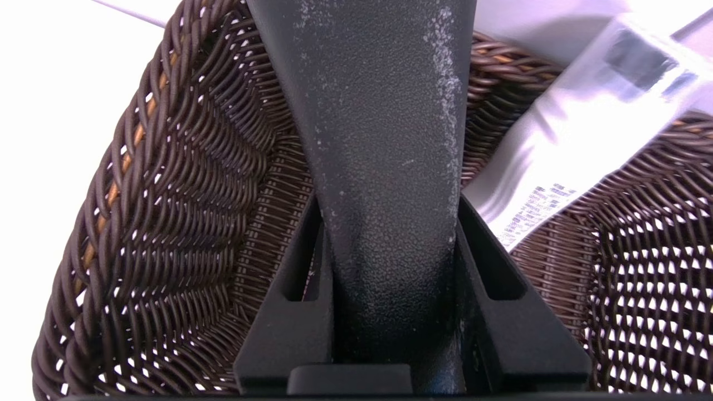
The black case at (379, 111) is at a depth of 0.071 metres.
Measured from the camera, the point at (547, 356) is 0.065 metres away.
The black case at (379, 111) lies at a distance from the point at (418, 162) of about 0.014 metres.
